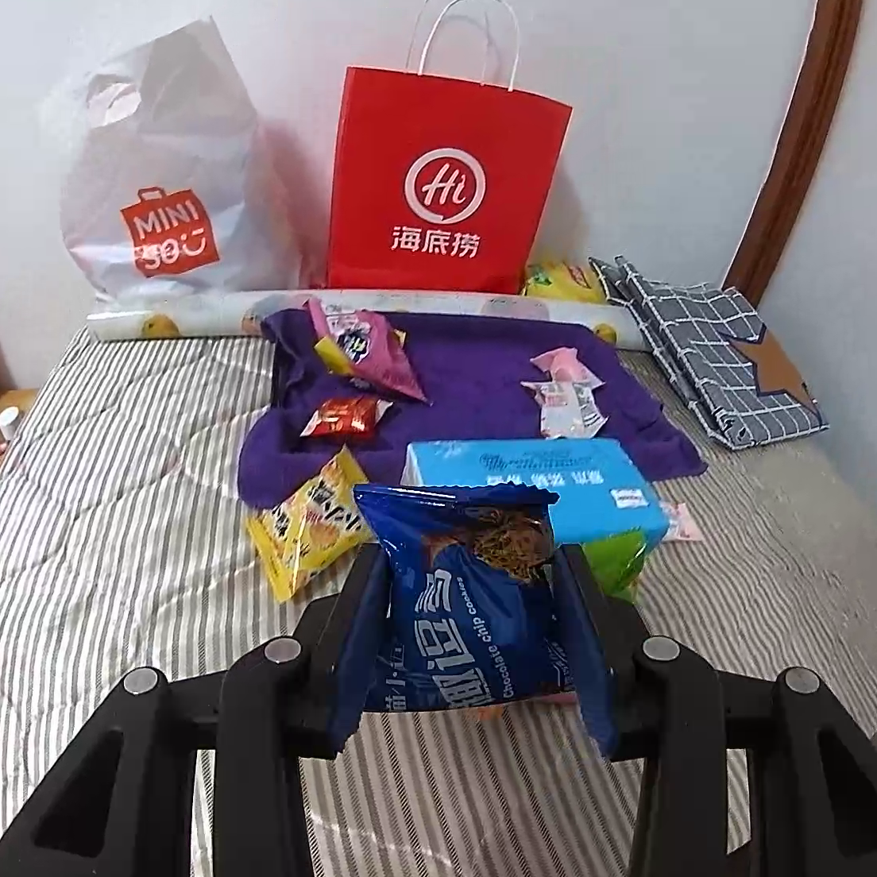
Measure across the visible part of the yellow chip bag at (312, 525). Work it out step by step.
Actual size ≈ 4.6 cm
Endpoints: (291, 494), (336, 560)
Apparent size = sqrt((336 - 291)^2 + (560 - 494)^2) = 80 px
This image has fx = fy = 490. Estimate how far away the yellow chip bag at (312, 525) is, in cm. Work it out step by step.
Depth = focal length * actual size / apparent size = 490 * 4.6 / 80 = 28.2 cm
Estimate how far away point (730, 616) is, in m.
0.308
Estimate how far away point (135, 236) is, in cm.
36.8
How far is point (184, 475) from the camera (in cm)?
31.1
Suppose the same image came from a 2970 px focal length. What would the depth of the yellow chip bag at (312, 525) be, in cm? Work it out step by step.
Depth = focal length * actual size / apparent size = 2970 * 4.6 / 80 = 170.8 cm
